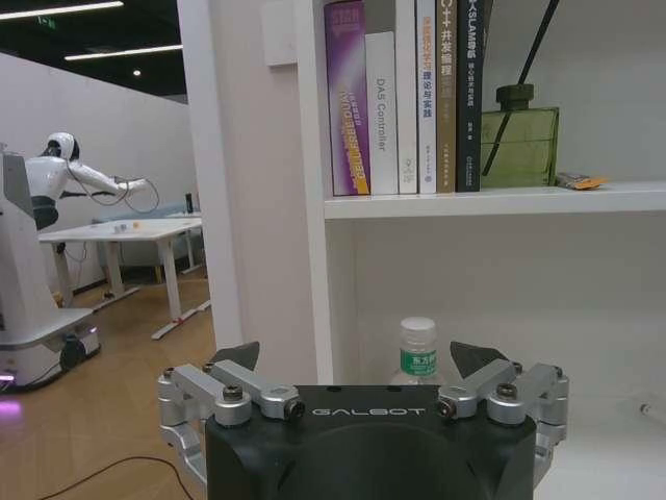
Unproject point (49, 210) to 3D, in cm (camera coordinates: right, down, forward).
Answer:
(-168.4, -25.9, 240.3)

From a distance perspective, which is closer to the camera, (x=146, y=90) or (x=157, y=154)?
(x=157, y=154)

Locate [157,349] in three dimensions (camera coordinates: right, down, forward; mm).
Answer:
(-1156, 621, 2670)

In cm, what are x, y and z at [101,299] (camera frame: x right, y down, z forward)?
(-210.7, 40.5, 368.5)

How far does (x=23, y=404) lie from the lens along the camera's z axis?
2.105 m

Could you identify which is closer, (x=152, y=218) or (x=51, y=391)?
(x=51, y=391)

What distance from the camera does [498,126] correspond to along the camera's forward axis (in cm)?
47.6

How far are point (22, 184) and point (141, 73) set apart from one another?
4080 millimetres

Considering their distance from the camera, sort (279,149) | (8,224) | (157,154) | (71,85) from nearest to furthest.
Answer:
(279,149) → (8,224) → (71,85) → (157,154)

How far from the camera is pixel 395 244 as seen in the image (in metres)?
0.654

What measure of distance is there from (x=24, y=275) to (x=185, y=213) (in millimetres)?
2190

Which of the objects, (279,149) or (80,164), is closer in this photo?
(279,149)

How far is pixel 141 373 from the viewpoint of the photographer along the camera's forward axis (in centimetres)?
236.6

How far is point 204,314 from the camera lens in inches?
128.04

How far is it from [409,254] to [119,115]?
4725 mm

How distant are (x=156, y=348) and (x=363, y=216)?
104.61 inches

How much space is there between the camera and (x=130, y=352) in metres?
2.653

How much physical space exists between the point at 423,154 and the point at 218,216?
15.25 inches

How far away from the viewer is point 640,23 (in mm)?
536

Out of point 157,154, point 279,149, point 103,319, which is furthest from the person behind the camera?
point 157,154

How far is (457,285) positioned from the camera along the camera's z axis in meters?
0.651

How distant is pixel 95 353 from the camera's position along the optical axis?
8.659 ft

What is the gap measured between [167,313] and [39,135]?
1.937 metres
